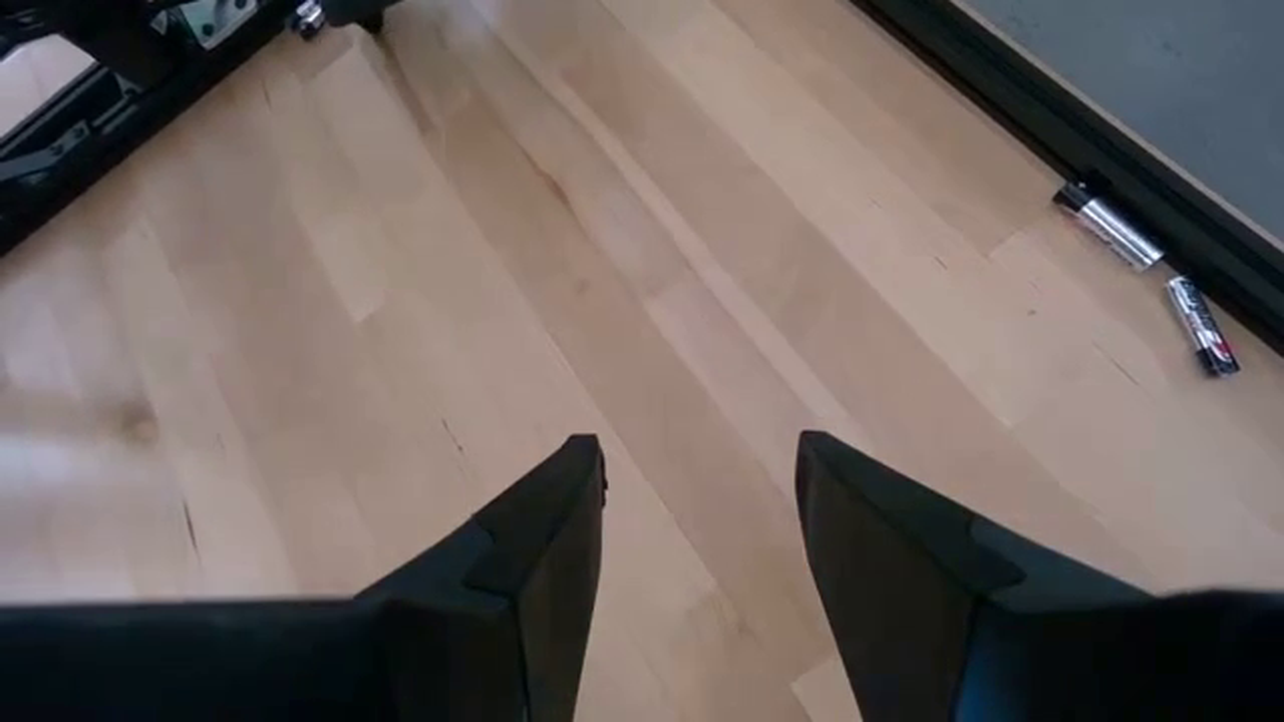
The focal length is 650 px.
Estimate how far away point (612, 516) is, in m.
0.316
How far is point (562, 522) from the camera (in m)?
0.074
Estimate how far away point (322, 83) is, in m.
0.449
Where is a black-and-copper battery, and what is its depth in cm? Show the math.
Pixel: (1214, 353)
Edge pixels: (1174, 280), (1225, 375)
Size in the image = sqrt((1225 - 1174)**2 + (375 - 280)**2) = 108 px
Real size ~ 4.3 cm
Depth = focal length * real size / size in the image = 650 * 4.3 / 108 = 25.9 cm
